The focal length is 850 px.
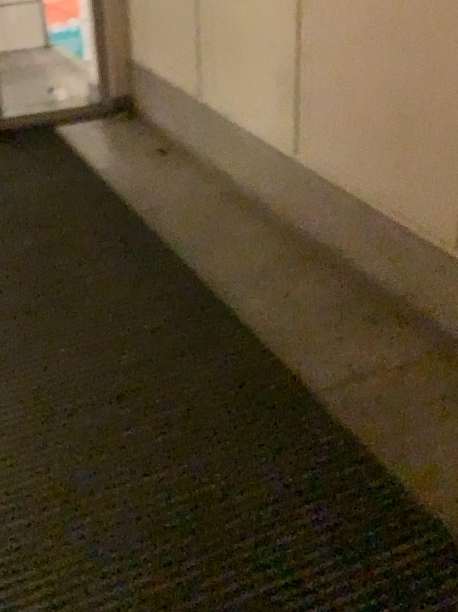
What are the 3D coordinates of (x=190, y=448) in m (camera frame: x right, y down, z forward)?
(-0.10, 0.37, 2.23)

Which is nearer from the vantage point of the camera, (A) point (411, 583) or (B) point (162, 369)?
(A) point (411, 583)

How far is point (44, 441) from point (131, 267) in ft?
3.26

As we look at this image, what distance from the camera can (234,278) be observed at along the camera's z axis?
3007 mm

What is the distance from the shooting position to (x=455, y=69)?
2.24 metres

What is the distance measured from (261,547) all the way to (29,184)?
2426 millimetres

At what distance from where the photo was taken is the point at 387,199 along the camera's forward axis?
2.69 meters

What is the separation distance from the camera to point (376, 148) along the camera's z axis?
2.67 metres

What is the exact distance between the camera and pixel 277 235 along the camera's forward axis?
3296 mm

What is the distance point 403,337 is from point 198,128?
1731 millimetres

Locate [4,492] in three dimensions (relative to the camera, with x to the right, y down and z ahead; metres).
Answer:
(-0.55, 0.45, 2.10)

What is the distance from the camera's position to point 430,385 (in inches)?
95.9

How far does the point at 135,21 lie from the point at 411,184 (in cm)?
246

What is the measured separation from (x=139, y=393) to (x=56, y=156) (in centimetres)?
208

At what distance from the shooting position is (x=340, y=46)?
2700 millimetres

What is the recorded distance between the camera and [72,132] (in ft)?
14.6

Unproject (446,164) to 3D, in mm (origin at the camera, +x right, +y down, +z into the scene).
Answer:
(606, -394, 2364)

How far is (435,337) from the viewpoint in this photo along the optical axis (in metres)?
2.63

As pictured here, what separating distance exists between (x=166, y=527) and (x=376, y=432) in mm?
615
